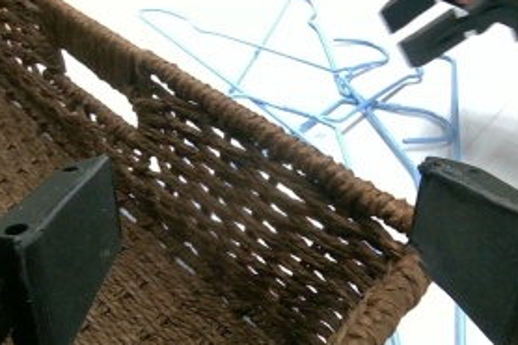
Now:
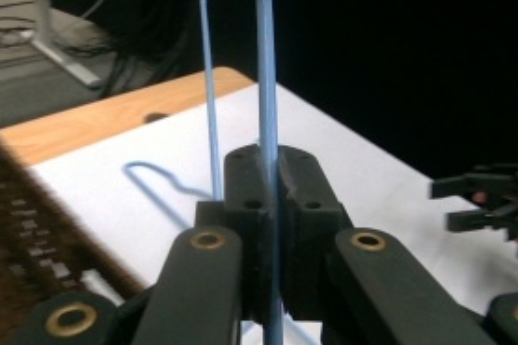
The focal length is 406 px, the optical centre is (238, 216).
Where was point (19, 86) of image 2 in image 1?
hidden
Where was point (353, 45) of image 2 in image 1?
out of view
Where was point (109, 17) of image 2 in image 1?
out of view
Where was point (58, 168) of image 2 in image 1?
hidden
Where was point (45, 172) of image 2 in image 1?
hidden
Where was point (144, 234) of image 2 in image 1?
hidden
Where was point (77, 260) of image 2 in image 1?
[47, 39]
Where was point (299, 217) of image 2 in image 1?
moved
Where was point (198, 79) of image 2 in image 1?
out of view
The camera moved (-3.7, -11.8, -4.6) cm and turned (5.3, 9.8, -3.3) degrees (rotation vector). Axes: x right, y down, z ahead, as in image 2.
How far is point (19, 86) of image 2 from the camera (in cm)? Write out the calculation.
Match in image 1: hidden, so can't triangulate
Depth by eye ≈ 160.9 cm
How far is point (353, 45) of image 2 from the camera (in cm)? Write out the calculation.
Match in image 1: out of view, so can't triangulate
Depth by eye ≈ 96.7 cm
